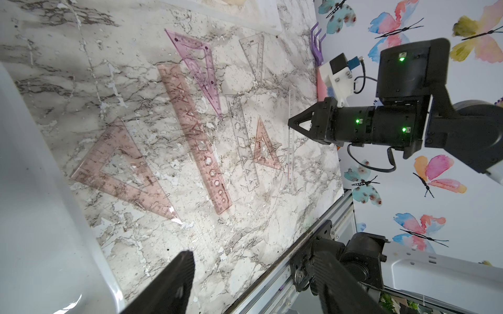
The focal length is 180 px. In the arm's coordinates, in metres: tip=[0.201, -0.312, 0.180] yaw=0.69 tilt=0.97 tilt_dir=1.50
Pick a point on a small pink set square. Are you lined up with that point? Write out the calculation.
Small pink set square: at (265, 146)
Spot straight below the gripper: (155, 222)
Error right in the image ≈ 0.189 m
Error up in the image ≈ 0.118 m
Image right, in the arm's axes = (cos(yaw), sin(yaw)) = (cos(0.69), sin(0.69)) = (0.771, 0.637)
Image up, in the arm's axes = (-sin(yaw), cos(yaw)) = (-0.637, 0.771)
Move = error right × image right + error up × image up = 0.189 × (0.771, 0.637) + 0.118 × (-0.637, 0.771) = (0.071, 0.211) m
New position = tip + move = (0.201, -0.312) + (0.071, 0.211) = (0.272, -0.101) m
Length of the move = √(0.071² + 0.211²) = 0.223 m
Lined up (within 0.02 m)? 0.223 ≥ 0.02, so no
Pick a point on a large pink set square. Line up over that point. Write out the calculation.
Large pink set square: at (120, 168)
Spot straight below the gripper: (155, 222)
Error right in the image ≈ -0.040 m
Error up in the image ≈ 0.058 m
Image right, in the arm's axes = (cos(yaw), sin(yaw)) = (cos(0.69), sin(0.69)) = (0.771, 0.637)
Image up, in the arm's axes = (-sin(yaw), cos(yaw)) = (-0.637, 0.771)
Move = error right × image right + error up × image up = -0.040 × (0.771, 0.637) + 0.058 × (-0.637, 0.771) = (-0.068, 0.019) m
New position = tip + move = (0.201, -0.312) + (-0.068, 0.019) = (0.133, -0.293) m
Length of the move = √((-0.068)² + 0.019²) = 0.071 m
Lined up already (within 0.02 m)? 0.071 ≥ 0.02, so no
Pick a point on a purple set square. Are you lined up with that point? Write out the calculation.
Purple set square: at (198, 71)
Spot straight below the gripper: (155, 222)
Error right in the image ≈ 0.040 m
Error up in the image ≈ 0.202 m
Image right, in the arm's axes = (cos(yaw), sin(yaw)) = (cos(0.69), sin(0.69)) = (0.771, 0.637)
Image up, in the arm's axes = (-sin(yaw), cos(yaw)) = (-0.637, 0.771)
Move = error right × image right + error up × image up = 0.040 × (0.771, 0.637) + 0.202 × (-0.637, 0.771) = (-0.098, 0.181) m
New position = tip + move = (0.201, -0.312) + (-0.098, 0.181) = (0.103, -0.131) m
Length of the move = √((-0.098)² + 0.181²) = 0.206 m
Lined up (within 0.02 m)? 0.206 ≥ 0.02, so no
